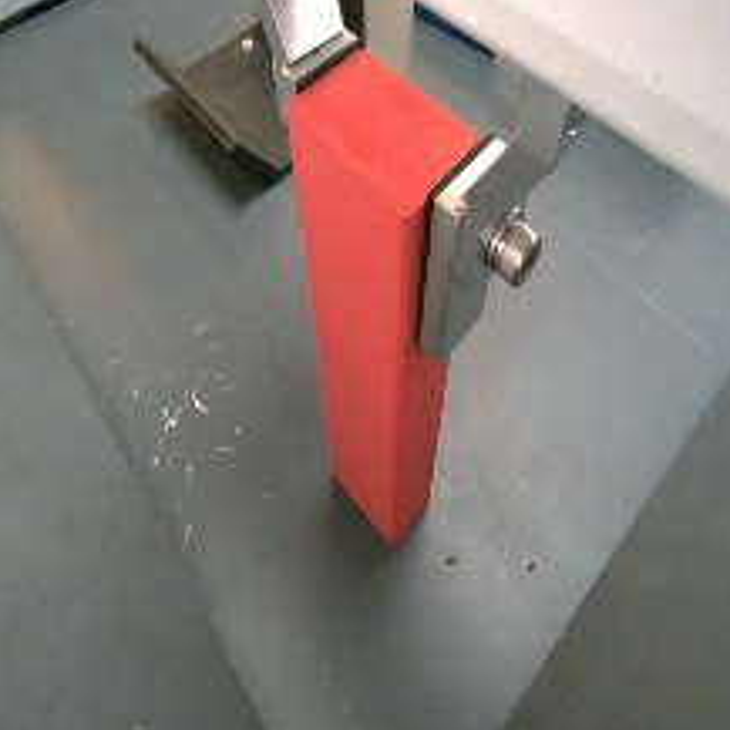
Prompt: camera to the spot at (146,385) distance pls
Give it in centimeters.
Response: 27.2 cm

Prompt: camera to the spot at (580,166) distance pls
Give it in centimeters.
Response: 33.6 cm

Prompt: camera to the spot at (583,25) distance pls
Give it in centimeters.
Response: 7.3 cm

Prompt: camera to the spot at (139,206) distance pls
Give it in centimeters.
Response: 33.1 cm

